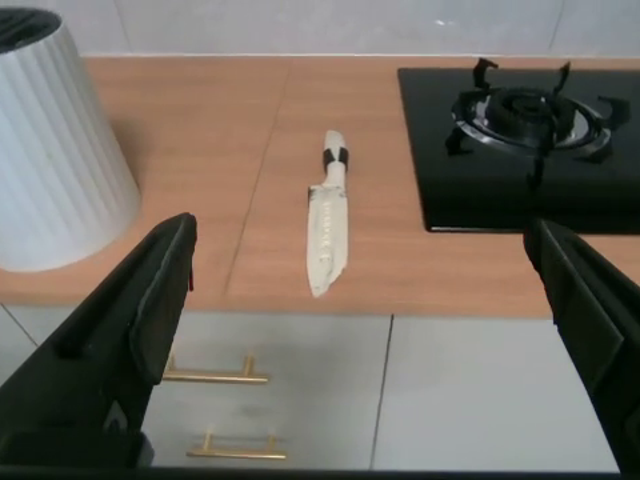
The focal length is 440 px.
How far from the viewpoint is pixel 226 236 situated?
464 millimetres

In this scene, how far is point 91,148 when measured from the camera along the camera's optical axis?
0.396 m

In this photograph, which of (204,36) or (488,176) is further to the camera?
(204,36)

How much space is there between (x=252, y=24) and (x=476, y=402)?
73.4 centimetres

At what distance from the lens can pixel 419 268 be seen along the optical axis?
1.405 ft

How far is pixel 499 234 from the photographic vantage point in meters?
0.461

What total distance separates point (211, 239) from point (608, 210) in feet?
1.464

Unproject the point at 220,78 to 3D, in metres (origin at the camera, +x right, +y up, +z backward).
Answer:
(-0.170, 0.278, -0.748)

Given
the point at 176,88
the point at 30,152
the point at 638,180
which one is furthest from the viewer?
the point at 176,88

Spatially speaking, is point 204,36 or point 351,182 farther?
point 204,36

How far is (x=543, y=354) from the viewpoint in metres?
0.477

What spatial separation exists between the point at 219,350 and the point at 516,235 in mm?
353

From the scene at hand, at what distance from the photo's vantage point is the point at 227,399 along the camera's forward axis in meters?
0.599

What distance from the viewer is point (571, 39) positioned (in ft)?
2.589

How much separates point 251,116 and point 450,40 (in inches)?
16.50

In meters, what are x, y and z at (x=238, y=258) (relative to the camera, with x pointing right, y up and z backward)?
(-0.083, -0.018, -0.441)

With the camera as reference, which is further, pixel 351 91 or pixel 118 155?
pixel 351 91

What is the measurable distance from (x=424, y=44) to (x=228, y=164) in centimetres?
48.2

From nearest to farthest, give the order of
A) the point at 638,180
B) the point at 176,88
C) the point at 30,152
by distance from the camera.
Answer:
the point at 30,152 < the point at 638,180 < the point at 176,88

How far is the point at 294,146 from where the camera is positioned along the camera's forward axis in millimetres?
591

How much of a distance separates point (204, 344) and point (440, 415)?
0.363 metres

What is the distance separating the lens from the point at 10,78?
31.6 centimetres

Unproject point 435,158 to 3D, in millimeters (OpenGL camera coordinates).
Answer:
(150, 107, -562)
